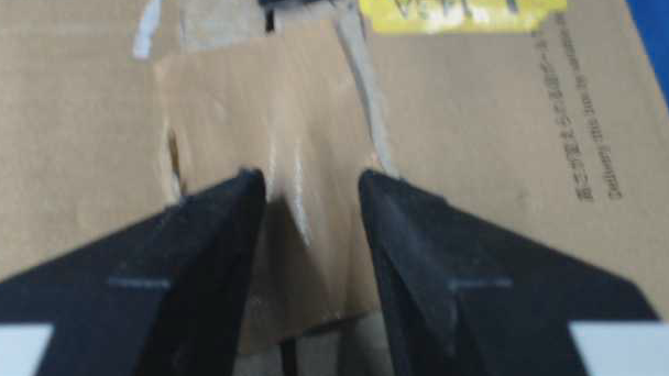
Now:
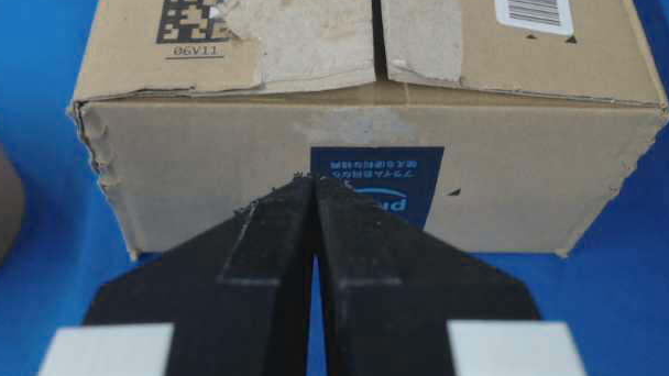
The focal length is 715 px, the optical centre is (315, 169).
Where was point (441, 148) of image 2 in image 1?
out of view
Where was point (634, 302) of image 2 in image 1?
out of view
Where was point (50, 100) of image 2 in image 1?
out of view
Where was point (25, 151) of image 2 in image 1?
out of view
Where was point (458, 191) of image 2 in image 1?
out of view
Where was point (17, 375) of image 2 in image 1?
out of view
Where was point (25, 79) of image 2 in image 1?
out of view
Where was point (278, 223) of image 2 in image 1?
on the gripper
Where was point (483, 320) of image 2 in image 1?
on the gripper
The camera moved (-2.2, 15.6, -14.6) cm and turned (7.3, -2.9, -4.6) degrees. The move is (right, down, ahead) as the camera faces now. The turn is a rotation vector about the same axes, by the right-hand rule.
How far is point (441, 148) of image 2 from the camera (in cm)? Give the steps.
Match in image 1: out of view, so can't triangulate
Depth ≈ 25.2 cm
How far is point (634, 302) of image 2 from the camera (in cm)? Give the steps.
Match in image 1: out of view, so can't triangulate
Depth ≈ 30.9 cm
